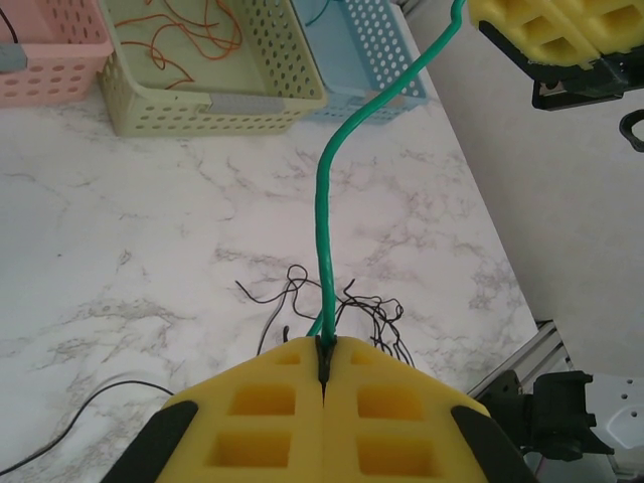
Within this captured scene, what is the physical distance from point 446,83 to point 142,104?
2.301ft

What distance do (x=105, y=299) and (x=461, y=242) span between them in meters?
0.531

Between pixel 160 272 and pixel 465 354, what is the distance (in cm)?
43.1

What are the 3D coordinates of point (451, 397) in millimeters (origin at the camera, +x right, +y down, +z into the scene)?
(22, 27, 66)

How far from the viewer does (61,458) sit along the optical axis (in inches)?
10.35

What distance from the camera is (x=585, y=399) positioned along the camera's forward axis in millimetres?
429

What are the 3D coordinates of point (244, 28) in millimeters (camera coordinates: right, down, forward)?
(-97, -270, 496)

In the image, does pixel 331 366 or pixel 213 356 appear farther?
pixel 213 356

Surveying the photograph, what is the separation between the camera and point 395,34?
1.932 ft

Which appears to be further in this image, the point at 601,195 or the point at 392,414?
the point at 601,195

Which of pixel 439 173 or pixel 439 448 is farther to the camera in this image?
pixel 439 173

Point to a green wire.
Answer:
(322,220)

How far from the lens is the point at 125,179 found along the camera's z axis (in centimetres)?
35.1

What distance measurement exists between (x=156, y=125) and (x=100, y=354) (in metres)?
0.202

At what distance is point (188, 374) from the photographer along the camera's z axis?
0.329 metres

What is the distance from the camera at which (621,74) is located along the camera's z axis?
134mm

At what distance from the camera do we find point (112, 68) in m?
0.319

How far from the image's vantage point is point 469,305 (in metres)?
0.604
